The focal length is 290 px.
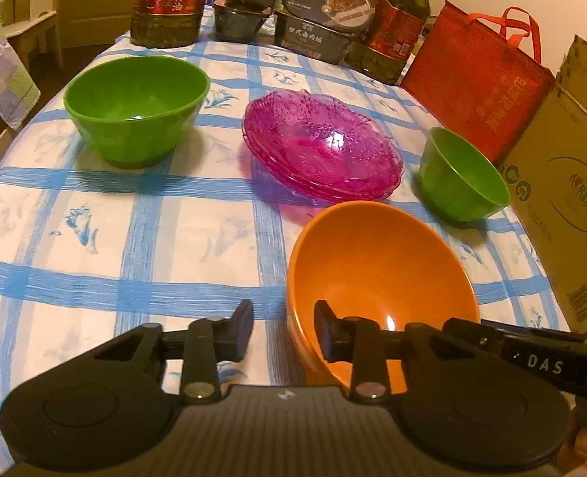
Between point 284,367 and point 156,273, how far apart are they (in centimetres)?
12.0

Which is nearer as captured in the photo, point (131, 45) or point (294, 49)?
point (131, 45)

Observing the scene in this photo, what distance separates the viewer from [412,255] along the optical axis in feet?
0.716

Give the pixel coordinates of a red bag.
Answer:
[474,88]

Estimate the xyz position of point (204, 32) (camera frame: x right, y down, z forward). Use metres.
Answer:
(-0.207, -0.489, 0.546)

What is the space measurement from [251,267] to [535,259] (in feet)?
1.643

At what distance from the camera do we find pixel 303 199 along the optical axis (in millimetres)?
300

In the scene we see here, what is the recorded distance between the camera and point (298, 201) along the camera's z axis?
29.5cm

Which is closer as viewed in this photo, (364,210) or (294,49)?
(364,210)

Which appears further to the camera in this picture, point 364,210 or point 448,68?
point 448,68

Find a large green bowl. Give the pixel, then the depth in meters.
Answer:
(136, 104), 0.283 meters

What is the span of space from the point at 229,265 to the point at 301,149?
179 millimetres

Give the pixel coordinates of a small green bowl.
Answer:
(462, 175)

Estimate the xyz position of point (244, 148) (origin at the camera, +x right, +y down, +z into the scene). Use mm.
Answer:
(-55, -103, 323)

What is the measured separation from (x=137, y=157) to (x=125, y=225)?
6.7cm

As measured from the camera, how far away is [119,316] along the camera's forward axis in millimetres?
180

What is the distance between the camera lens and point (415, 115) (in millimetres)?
561

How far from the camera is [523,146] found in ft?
1.484

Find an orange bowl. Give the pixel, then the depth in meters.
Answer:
(380,269), 0.229 meters

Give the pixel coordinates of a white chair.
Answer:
(30, 26)

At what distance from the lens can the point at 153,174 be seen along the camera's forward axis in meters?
0.263

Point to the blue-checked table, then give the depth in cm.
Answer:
(97, 237), 20.7 cm

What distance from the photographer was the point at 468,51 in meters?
0.467
